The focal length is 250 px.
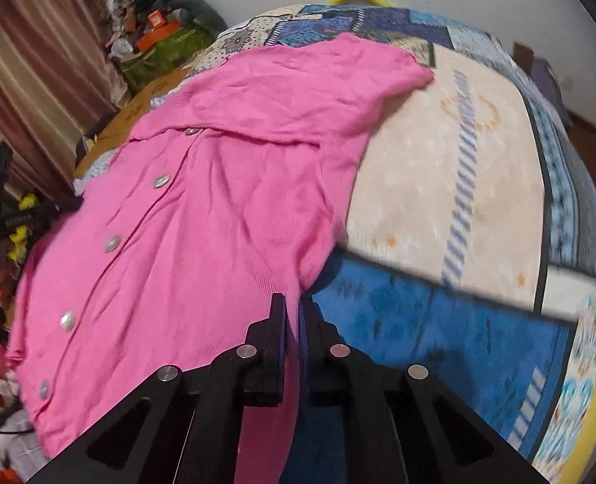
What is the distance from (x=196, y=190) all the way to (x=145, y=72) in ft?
5.433

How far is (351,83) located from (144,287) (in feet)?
0.729

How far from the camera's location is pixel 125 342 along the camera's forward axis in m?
0.124

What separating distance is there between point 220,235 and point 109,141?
2.373 ft

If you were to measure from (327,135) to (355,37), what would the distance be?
0.182 metres

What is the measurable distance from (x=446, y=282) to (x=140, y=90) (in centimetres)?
196.2

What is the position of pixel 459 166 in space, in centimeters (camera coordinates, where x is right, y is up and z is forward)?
(10.4, 4.8, 13.2)

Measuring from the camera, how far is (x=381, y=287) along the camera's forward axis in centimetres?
12.6

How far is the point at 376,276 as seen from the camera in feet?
0.423

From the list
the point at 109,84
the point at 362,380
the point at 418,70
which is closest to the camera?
the point at 362,380

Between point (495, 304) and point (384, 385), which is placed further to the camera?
point (495, 304)

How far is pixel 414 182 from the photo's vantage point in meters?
0.139

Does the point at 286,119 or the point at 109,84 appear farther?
the point at 109,84

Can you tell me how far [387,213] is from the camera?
0.137 metres

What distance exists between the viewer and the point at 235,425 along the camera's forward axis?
50 millimetres

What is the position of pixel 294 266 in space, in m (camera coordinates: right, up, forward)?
(-0.002, -0.012, 0.126)

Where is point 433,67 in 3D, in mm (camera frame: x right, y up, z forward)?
(134, 169, 174)

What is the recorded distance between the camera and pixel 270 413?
0.308 feet

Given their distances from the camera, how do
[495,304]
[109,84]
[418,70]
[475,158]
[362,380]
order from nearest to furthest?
[362,380], [495,304], [475,158], [418,70], [109,84]

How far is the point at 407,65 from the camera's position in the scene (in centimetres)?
17.7

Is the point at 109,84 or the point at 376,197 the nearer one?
the point at 376,197

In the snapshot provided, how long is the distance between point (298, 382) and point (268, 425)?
0.085 ft

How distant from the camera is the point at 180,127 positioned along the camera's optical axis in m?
0.216
